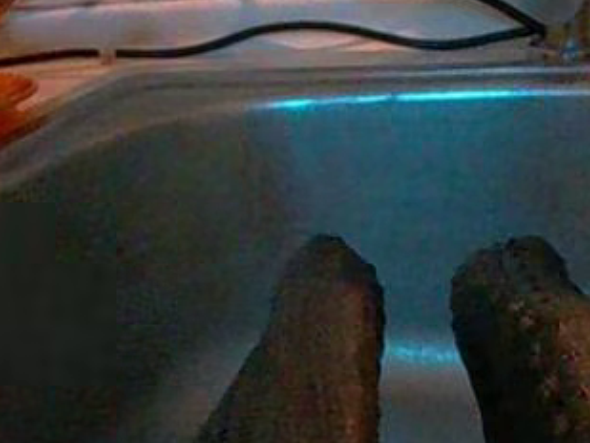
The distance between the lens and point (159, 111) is 43 centimetres.
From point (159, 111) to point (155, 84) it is 4 centimetres.
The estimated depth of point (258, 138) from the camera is 43 centimetres.
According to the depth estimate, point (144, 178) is 41 centimetres from the camera.
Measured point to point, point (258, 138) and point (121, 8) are 17 centimetres apart.
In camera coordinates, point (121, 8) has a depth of 53 centimetres.
